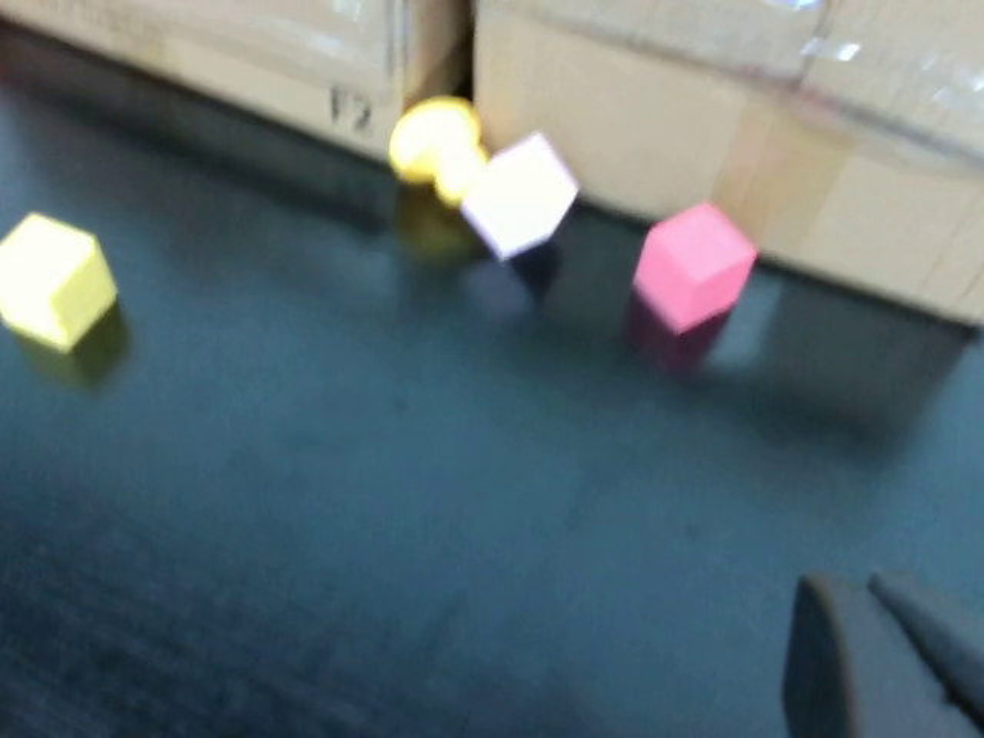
[request] To widen the gap between the pale lilac block seen at (518, 194) and the pink cube seen at (694, 262) by nudging only the pink cube seen at (694, 262), which side of the pink cube seen at (694, 262) do you touch, right or left, in the camera's view?
[reply] Left
[request] If you trim the photo inward from its right edge, which gets cut off first, the pink cube seen at (694, 262) or the pale lilac block seen at (518, 194)?
[reply] The pink cube
